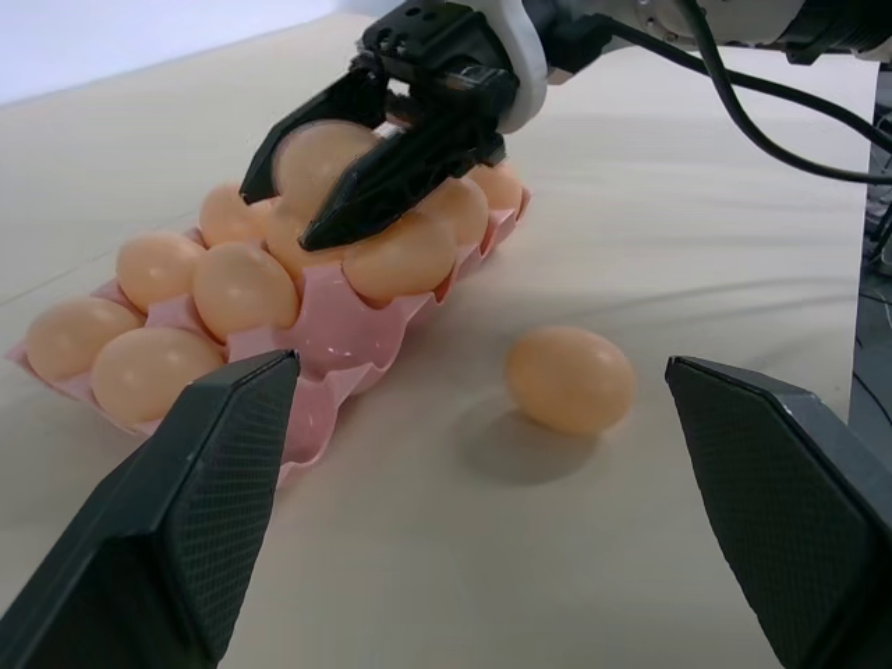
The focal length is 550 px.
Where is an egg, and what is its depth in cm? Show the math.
Pixel: (567, 377)
Edge pixels: (509, 354), (630, 406)
Size in pixels = sqrt((630 - 509)**2 + (406 - 354)**2) = 132 px
Physical size ~ 4.5 cm
Depth = focal length * physical size / size in pixels = 550 * 4.5 / 132 = 18.8 cm
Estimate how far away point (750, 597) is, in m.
0.077
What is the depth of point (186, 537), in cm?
6.0
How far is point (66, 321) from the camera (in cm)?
18.6
